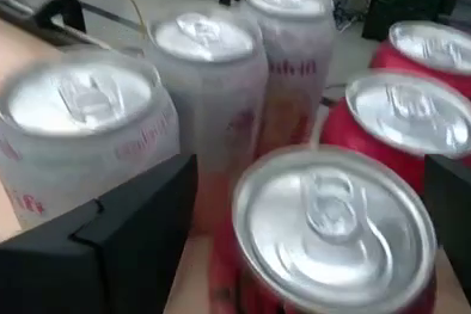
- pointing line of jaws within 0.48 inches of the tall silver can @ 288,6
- no
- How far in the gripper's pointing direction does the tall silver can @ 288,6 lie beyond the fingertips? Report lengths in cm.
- 13.4 centimeters
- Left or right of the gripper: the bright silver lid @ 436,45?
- right
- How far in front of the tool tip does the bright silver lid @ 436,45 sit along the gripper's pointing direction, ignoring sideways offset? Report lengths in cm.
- 10.2 centimeters
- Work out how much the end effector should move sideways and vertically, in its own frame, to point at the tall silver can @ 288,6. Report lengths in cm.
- left by 0.4 centimeters; up by 2.9 centimeters
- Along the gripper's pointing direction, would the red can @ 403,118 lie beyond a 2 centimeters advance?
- yes
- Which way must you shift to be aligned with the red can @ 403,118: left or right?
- right
